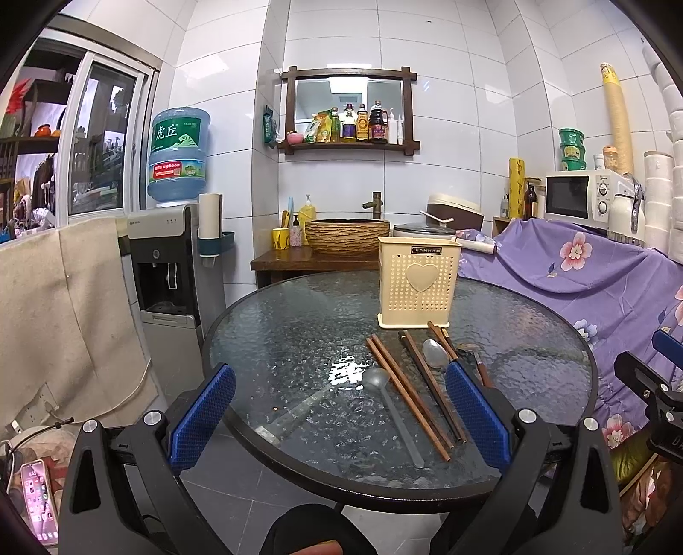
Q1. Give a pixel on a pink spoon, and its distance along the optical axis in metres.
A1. not in the image

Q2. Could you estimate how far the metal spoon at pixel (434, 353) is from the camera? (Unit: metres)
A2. 0.35

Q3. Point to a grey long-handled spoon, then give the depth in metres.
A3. (391, 410), 0.27 metres

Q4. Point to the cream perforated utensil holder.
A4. (419, 284)

